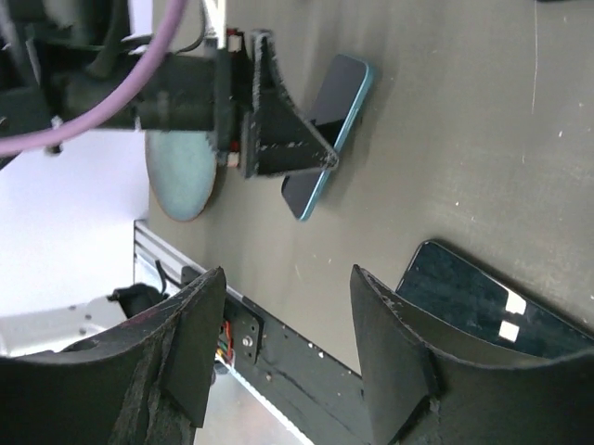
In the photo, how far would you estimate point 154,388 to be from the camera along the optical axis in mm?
74

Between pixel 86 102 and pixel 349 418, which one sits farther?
pixel 349 418

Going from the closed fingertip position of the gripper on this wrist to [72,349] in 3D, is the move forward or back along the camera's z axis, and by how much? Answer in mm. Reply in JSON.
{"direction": "back", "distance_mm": 78}

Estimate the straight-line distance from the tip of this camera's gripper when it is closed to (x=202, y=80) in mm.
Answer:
174

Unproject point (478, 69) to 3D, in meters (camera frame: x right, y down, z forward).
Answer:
(0.129, -0.111, 0.256)

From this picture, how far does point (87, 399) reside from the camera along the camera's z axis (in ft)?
0.169

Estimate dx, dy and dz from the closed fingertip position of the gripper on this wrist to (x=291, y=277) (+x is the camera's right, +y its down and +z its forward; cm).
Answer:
(-0.2, 4.0, 27.1)

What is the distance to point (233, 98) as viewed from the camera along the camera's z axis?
26.0cm

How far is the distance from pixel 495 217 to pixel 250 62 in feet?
0.668

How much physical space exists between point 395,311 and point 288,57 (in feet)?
1.156

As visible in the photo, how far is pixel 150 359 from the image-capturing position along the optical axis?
2.80 inches

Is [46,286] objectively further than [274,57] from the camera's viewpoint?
Yes

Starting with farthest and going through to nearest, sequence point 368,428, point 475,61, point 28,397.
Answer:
point 368,428 → point 475,61 → point 28,397

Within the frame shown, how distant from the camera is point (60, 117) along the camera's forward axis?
235 millimetres

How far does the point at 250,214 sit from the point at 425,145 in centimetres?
24.2

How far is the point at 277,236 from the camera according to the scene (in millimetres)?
430

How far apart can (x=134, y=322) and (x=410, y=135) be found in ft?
0.872

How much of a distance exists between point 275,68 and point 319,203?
0.537ft

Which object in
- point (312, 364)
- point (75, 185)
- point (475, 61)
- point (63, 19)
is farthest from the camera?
point (75, 185)

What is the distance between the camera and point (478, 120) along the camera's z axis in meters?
0.260

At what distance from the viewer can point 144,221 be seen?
0.732 meters

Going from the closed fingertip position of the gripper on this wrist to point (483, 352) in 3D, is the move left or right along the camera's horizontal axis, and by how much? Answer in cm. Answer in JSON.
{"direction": "right", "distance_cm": 3.9}

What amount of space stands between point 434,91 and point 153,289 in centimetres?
38.9

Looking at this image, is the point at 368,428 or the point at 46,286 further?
the point at 46,286

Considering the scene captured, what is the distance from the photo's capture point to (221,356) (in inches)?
21.29

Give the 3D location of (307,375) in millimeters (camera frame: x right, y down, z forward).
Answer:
(12, 170, 413)

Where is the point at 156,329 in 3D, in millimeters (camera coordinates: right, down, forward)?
(-33, 24, 84)
